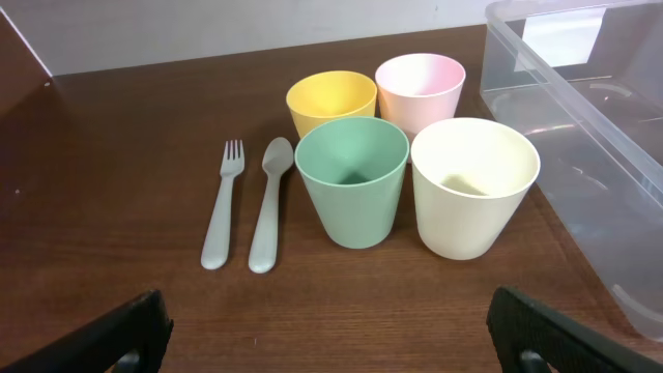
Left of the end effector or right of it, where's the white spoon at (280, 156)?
left
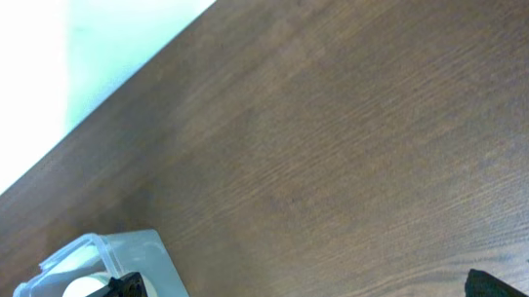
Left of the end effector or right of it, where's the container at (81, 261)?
left
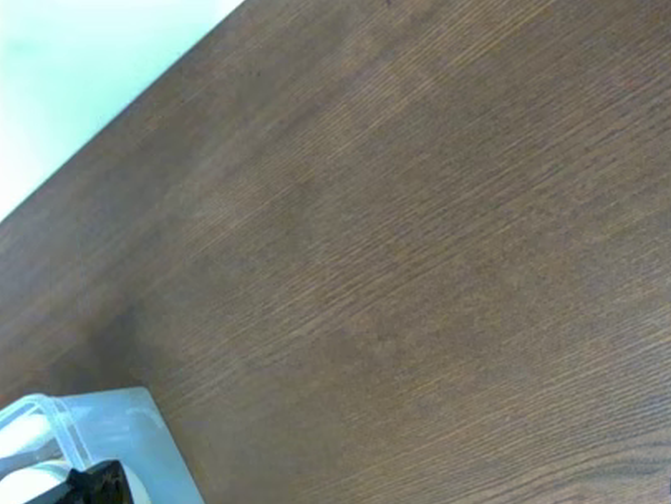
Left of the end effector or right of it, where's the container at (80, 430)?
left
